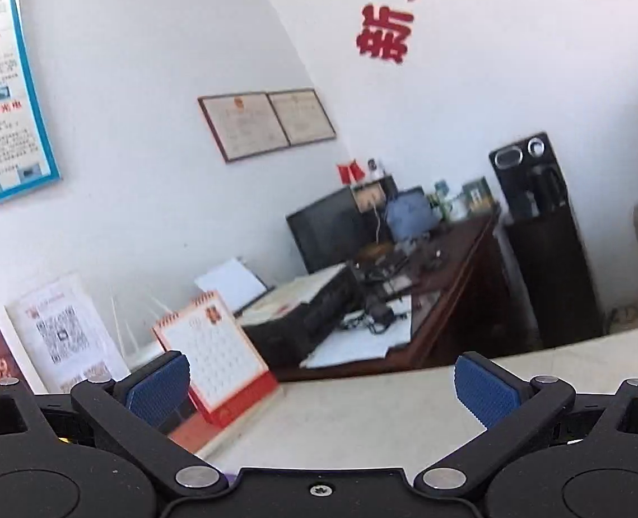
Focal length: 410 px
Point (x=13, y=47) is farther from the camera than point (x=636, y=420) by 1.0 m.
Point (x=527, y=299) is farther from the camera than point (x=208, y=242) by 0.4 m.
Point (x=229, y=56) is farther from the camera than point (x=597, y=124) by 0.4 m.
